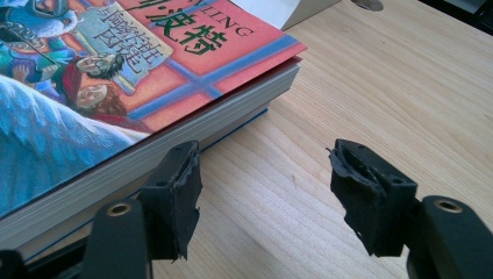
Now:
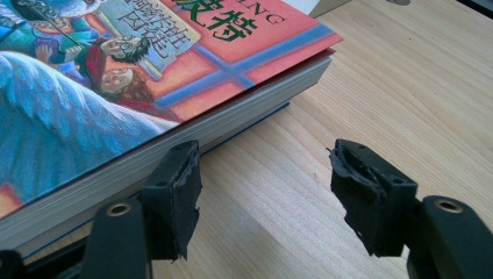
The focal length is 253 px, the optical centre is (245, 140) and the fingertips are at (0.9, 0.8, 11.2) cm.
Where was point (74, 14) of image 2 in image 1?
[51, 34]
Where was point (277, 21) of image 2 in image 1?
[246, 33]
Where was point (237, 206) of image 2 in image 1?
[218, 210]
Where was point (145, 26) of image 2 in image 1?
[120, 43]
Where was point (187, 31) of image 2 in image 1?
[160, 47]
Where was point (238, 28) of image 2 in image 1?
[209, 41]
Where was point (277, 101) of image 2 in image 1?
[249, 109]
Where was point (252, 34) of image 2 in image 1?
[222, 46]
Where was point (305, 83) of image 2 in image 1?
[276, 90]
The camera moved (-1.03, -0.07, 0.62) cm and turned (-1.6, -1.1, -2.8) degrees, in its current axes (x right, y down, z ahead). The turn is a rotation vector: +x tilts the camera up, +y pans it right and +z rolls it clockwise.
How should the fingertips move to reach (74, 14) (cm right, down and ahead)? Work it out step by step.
Match in image 1: (51, 34)
Lens distortion: small
With the camera's turn undone = (51, 34) rotated by (1.6, 1.1, 2.8) degrees = (62, 18)
Shift in x = 62 - 74 = -12 px
Pixels from centre = 62 - 245 = -183 px
Depth = (focal length * move right - pixels from centre * move ahead) / shift = (253 * (-1.03) - (-183) * 0.62) / (-12) = (-260.59 - (-113.46)) / (-12) = -147.13 / (-12) = 12.3 cm
Right of the camera = (x - centre x) * depth / focal length = (74 - 245) * 12.3 / 253 = -8.3 cm
Down from the camera = (y - centre y) * depth / focal length = (14 - 140) * 12.3 / 253 = -6.1 cm
From the fingertips = (right, down, depth) - fingertips = (-8.3, -6.1, 12.3) - (0.9, 0.8, 11.2) = (-9.2, -6.9, 1.1) cm
Between the fingers? no
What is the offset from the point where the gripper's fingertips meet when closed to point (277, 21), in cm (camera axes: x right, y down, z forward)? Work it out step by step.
Match in image 1: (246, 33)
Lens distortion: small
With the camera's turn undone = (246, 33) rotated by (1.6, 1.1, 2.8) degrees = (256, 25)
Shift in x = 256 - 277 = -21 px
Pixels from centre = 256 - 245 = 11 px
Depth = (focal length * move right - pixels from centre * move ahead) / shift = (253 * (-1.03) - 11 * 0.62) / (-21) = (-260.59 - 6.82) / (-21) = -267.41 / (-21) = 12.7 cm
Right of the camera = (x - centre x) * depth / focal length = (277 - 245) * 12.7 / 253 = 1.6 cm
Down from the camera = (y - centre y) * depth / focal length = (21 - 140) * 12.7 / 253 = -6.0 cm
From the fingertips = (right, down, depth) - fingertips = (1.6, -6.0, 12.7) - (0.9, 0.8, 11.2) = (0.7, -6.8, 1.5) cm
Between the fingers? no
